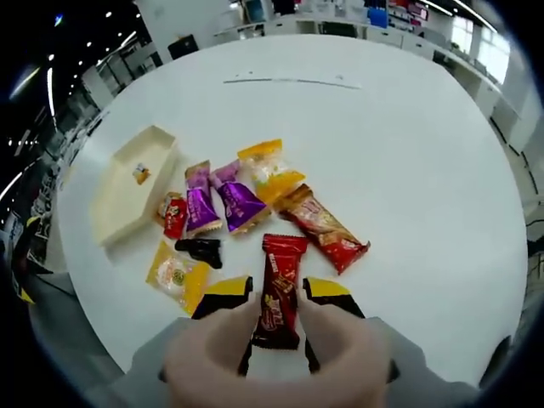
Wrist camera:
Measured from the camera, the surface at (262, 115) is ten inches away.
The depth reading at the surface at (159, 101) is fifteen inches.
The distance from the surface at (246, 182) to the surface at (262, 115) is five inches.
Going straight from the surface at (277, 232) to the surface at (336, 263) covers two inches.
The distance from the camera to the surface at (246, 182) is six inches.
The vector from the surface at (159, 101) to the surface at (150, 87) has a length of thirteen inches.
